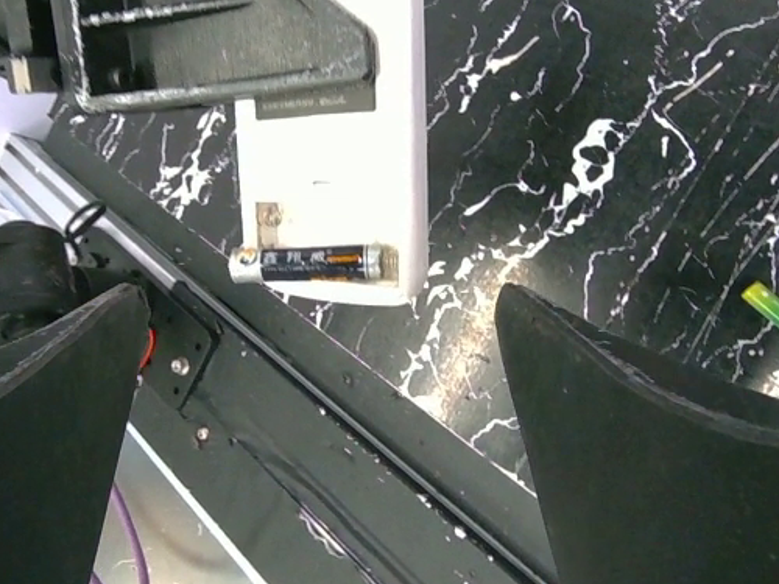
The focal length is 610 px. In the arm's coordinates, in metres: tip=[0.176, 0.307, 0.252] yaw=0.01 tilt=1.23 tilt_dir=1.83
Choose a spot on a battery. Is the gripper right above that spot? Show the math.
Battery: at (357, 260)
Where the gripper would land: (364, 312)
Gap right in the image ≈ 0.003 m
Gap up in the image ≈ 0.013 m
Image right, in the arm's axes = (cos(yaw), sin(yaw)) = (cos(0.01), sin(0.01)) = (1.000, 0.010)
Image up, in the arm's axes = (-sin(yaw), cos(yaw)) = (-0.010, 1.000)
Move = gap right · image right + gap up · image up = 0.003 · (1.000, 0.010) + 0.013 · (-0.010, 1.000) = (0.003, 0.013) m
Target = tip + move = (0.176, 0.307) + (0.003, 0.013) = (0.179, 0.320) m
Length of the move = √(0.003² + 0.013²) = 0.013 m
Lined up (within 0.02 m)? 0.013 < 0.02, so yes
